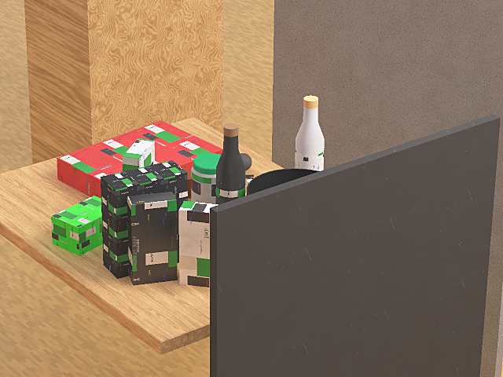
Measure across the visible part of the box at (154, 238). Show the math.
Actual span ≈ 9.3 cm
Opposite edges: (128, 239), (176, 238)
Span in pixels = √((176 - 128)² + (239 - 238)²) = 48 px
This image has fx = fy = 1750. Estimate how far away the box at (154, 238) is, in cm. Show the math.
Depth = focal length × actual span / span in pixels = 1750 × 9.3 / 48 = 339.1 cm
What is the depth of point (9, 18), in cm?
641.9
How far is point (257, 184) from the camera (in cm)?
355.7
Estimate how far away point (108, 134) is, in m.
4.972
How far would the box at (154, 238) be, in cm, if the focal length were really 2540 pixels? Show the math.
Depth = focal length × actual span / span in pixels = 2540 × 9.3 / 48 = 492.1 cm
